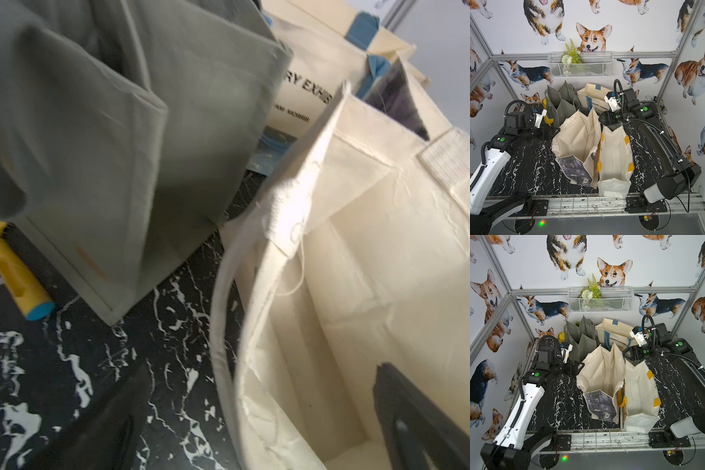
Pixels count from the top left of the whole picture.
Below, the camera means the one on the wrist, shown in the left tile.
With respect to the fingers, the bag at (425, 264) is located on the right.
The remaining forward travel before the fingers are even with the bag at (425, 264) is 6 inches.
